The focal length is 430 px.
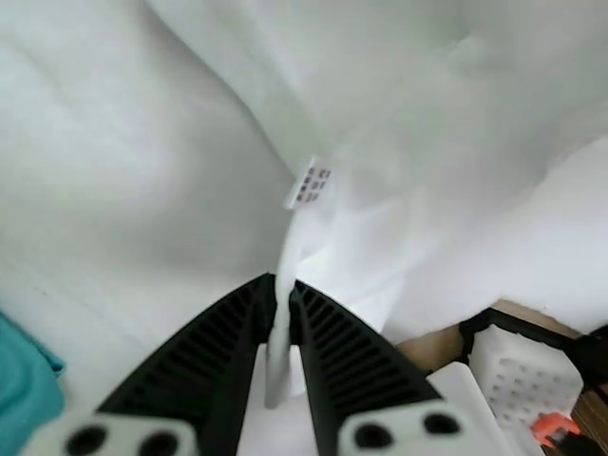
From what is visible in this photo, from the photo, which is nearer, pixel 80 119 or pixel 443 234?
pixel 80 119

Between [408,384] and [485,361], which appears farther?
[485,361]

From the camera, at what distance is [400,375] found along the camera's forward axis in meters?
0.090

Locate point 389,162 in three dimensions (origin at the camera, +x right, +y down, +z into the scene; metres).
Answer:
(0.030, -0.022, 0.149)

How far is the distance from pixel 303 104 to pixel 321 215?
0.038 metres

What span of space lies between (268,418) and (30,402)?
10.7 cm

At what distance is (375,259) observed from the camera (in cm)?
16.4

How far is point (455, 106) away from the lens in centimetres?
14.3

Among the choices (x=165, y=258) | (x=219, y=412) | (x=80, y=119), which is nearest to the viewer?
(x=219, y=412)

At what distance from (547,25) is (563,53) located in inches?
0.44

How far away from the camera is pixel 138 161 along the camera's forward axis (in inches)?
5.67

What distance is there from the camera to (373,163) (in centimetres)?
14.8

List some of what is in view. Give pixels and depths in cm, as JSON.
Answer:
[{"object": "white shirt", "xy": [381, 114], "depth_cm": 14.3}]

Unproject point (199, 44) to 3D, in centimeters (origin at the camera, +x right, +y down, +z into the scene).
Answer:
(-3.1, -5.4, 12.7)

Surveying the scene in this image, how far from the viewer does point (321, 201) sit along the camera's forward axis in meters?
0.148

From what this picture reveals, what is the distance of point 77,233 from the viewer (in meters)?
0.156

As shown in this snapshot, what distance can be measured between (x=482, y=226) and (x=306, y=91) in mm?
88

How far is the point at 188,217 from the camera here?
0.157 meters
